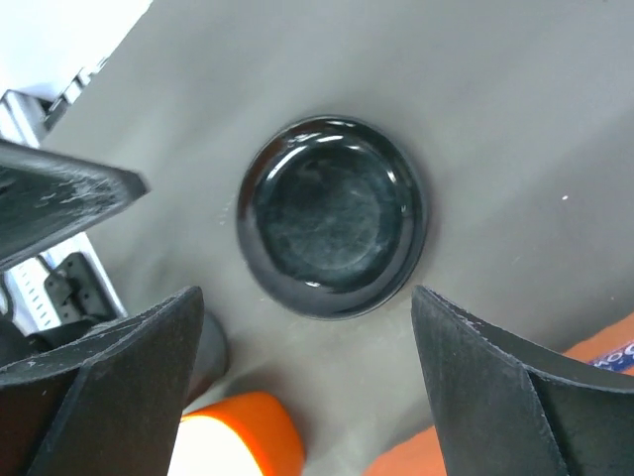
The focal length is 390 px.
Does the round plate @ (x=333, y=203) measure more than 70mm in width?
Yes
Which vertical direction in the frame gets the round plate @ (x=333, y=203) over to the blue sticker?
down
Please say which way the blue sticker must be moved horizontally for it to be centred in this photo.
left
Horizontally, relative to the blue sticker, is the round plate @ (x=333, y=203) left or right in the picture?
left
